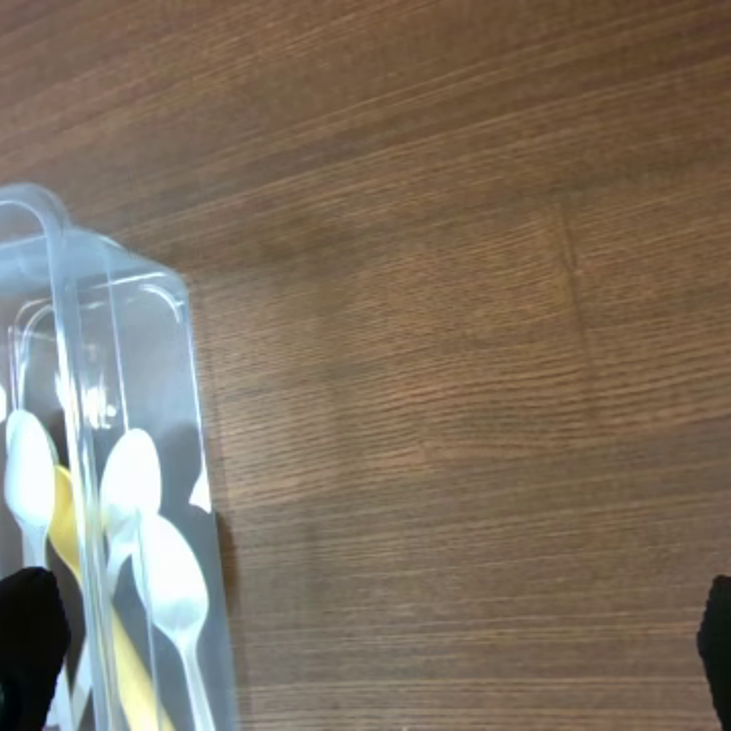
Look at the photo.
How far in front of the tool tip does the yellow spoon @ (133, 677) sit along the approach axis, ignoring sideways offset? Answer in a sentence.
The remaining forward travel before the fingers are even with the yellow spoon @ (133, 677) is 15.1cm.
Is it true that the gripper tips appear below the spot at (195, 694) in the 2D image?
Nope.
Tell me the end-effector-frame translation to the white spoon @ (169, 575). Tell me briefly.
Go 10.0cm to the left, 14.5cm down and 16.4cm forward.
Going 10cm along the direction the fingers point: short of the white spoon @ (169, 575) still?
yep
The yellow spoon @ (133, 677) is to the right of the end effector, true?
nope
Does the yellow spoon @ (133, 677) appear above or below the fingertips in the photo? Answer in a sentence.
In the photo, the yellow spoon @ (133, 677) is below the fingertips.
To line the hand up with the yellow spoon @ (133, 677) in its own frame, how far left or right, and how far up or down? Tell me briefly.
It's 12.1cm to the left and 19.6cm down.
